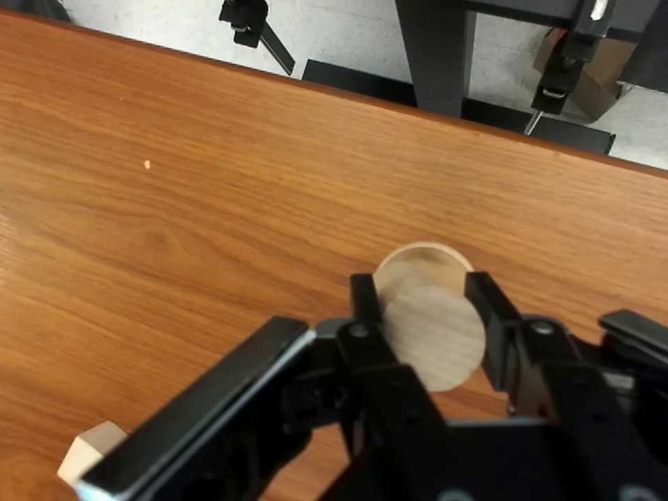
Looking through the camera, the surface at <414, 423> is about 8 centimeters away.
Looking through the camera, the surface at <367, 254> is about 30 centimeters away.
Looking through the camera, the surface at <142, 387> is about 33 centimeters away.
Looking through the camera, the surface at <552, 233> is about 28 centimeters away.
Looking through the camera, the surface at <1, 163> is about 36 centimeters away.
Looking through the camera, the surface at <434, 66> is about 70 centimeters away.
